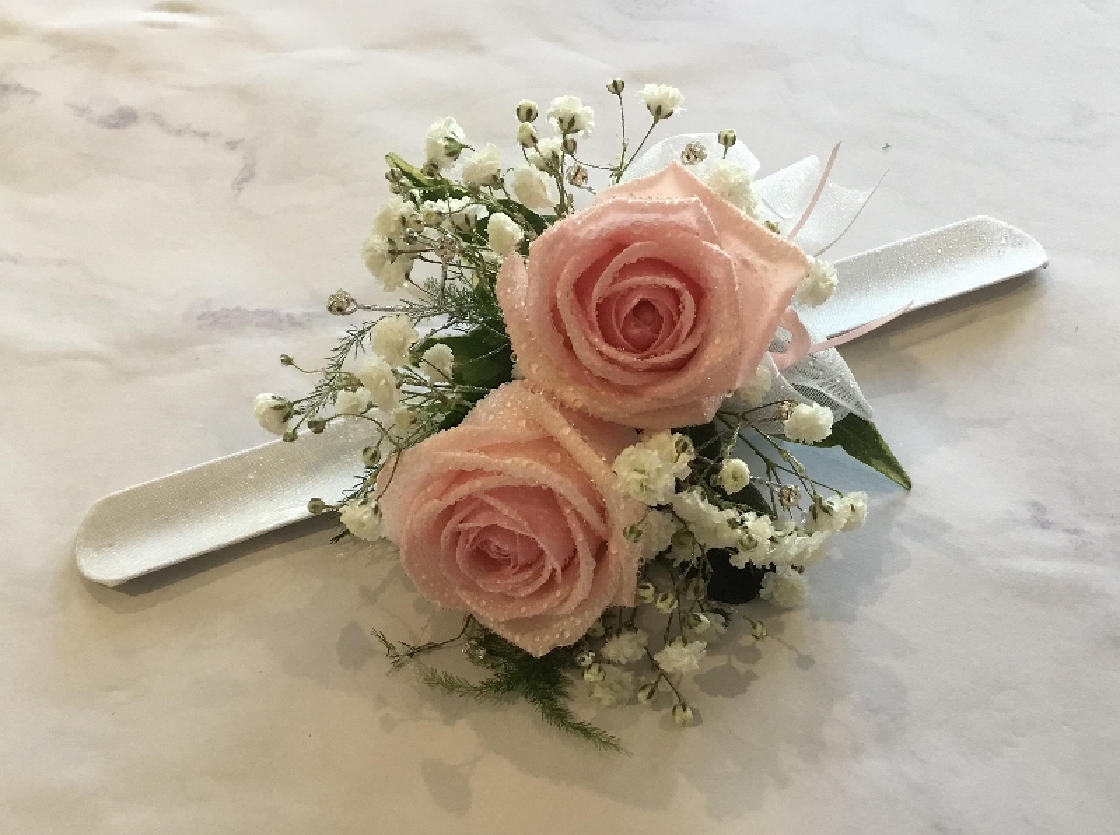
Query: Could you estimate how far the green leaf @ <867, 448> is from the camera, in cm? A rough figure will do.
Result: 32 cm.
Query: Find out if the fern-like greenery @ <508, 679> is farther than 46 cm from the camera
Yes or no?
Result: No.
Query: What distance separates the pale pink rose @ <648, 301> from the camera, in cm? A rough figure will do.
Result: 27 cm.
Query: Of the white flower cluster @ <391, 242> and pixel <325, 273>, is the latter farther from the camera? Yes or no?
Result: Yes.
